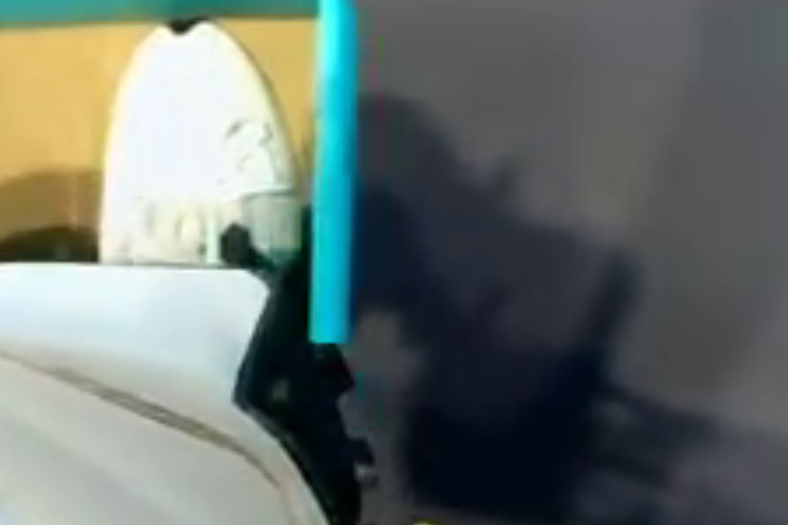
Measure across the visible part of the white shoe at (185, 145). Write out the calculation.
Real size ≈ 9.6 cm
Endpoints: (110, 145), (292, 145)
Size in pixels = 292 - 110 = 182 px
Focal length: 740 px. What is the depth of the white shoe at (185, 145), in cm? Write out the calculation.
Distance = focal length × real size / size in pixels = 740 × 9.6 / 182 = 39.0 cm
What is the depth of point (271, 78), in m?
0.438
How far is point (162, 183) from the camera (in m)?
0.362
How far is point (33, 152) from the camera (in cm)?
44.4
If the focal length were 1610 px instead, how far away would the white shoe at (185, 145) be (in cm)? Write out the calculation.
Distance = focal length × real size / size in pixels = 1610 × 9.6 / 182 = 84.9 cm
